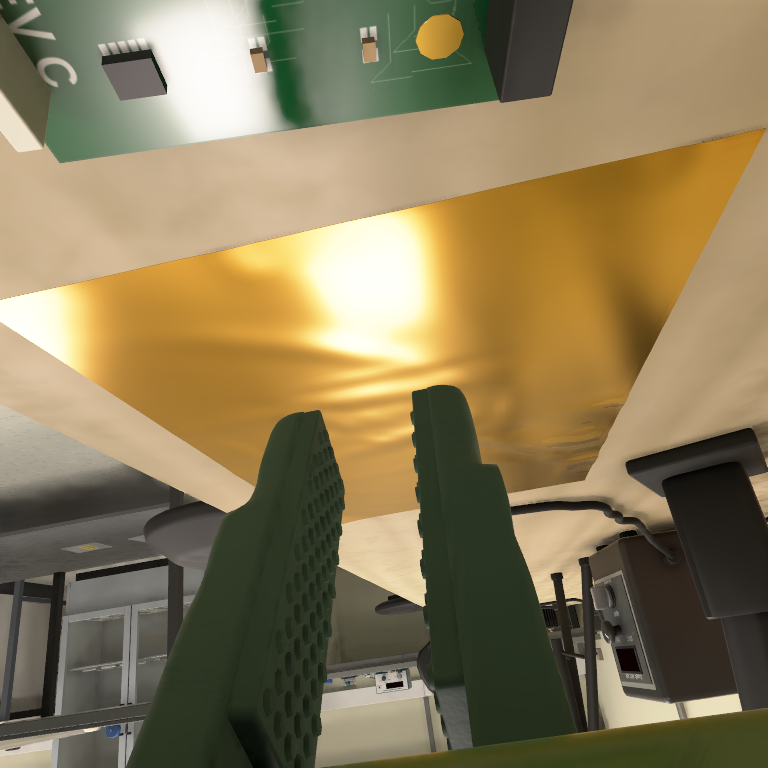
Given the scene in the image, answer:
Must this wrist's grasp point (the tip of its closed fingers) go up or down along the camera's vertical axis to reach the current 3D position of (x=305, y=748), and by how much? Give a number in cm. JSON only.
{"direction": "down", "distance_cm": 4.1}

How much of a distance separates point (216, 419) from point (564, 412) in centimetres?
18.1

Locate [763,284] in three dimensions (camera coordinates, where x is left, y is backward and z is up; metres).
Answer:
(-0.143, -0.227, 0.037)

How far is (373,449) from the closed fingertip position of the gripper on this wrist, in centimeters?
19.5

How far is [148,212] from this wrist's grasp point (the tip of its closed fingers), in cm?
7.6

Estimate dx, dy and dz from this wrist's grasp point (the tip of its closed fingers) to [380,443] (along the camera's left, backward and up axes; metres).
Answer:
(0.000, -0.185, -0.026)

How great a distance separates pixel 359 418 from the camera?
0.294 meters

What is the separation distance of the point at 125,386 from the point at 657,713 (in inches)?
101.75

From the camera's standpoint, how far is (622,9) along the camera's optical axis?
0.119 metres

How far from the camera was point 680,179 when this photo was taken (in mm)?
166

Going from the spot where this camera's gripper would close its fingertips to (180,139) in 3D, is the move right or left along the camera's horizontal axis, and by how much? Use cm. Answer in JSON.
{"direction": "left", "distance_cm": 3.8}

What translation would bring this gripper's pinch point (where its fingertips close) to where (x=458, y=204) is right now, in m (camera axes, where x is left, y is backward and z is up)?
(-0.022, -0.017, 0.055)

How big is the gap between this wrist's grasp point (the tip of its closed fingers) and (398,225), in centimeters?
5.5

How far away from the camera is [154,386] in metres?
0.236

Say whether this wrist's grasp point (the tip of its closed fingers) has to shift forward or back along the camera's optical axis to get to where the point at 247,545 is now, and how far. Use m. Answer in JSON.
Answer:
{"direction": "back", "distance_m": 0.056}

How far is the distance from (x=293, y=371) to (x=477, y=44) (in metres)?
0.154

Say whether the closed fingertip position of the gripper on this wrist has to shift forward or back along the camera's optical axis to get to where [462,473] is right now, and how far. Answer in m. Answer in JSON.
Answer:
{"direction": "back", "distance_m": 0.052}

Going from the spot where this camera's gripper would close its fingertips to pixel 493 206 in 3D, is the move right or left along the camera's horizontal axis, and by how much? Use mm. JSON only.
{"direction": "right", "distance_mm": 32}

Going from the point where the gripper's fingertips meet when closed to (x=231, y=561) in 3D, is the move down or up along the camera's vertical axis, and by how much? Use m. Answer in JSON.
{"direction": "down", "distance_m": 0.020}

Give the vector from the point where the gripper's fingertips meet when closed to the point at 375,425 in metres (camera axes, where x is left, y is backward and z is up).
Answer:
(0.003, -0.160, -0.015)
